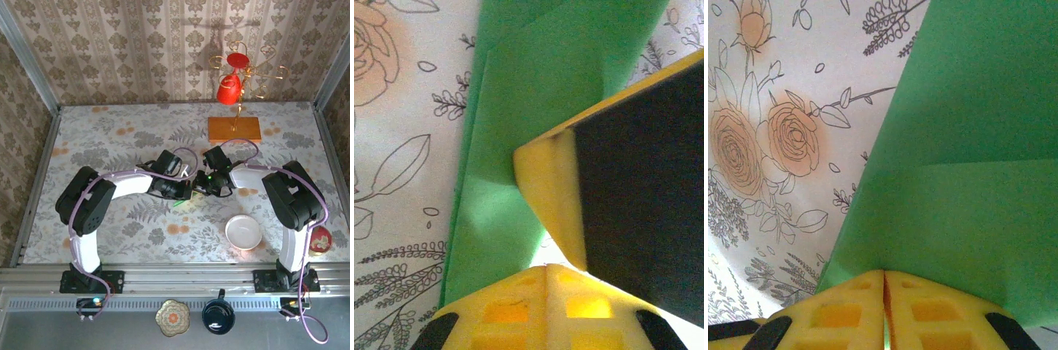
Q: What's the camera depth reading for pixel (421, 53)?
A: approximately 77 mm
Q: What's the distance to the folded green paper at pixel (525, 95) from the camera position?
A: approximately 92 mm
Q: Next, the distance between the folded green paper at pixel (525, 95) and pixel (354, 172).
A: approximately 53 mm
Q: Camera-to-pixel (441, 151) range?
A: approximately 83 mm
